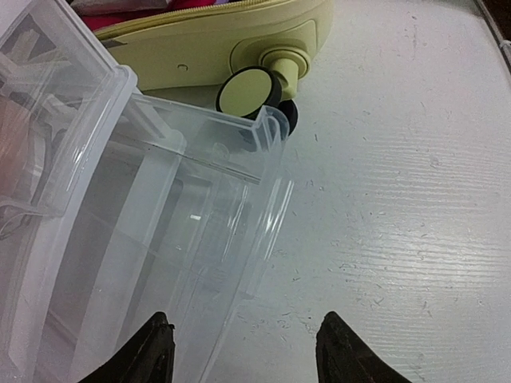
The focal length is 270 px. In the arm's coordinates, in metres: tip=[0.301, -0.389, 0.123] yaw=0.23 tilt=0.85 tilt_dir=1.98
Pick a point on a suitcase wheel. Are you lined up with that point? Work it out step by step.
Suitcase wheel: pixel (247, 89)
Spot straight below the gripper: (277, 309)
Gap right in the picture ≈ -0.009 m
Gap up in the picture ≈ 0.158 m
Picture right, in the arm's axes = (cos(yaw), sin(yaw)) = (cos(0.23), sin(0.23)) = (0.974, 0.228)
Picture up, in the arm's axes = (-sin(yaw), cos(yaw)) = (-0.228, 0.974)
Move = gap right × picture right + gap up × picture up = -0.009 × (0.974, 0.228) + 0.158 × (-0.228, 0.974) = (-0.045, 0.152) m
Target = tip + move = (0.301, -0.389) + (-0.045, 0.152) = (0.256, -0.237) m
Length of the move = √((-0.045)² + 0.152²) = 0.159 m
Lined up (within 0.02 m)? 0.159 ≥ 0.02, so no
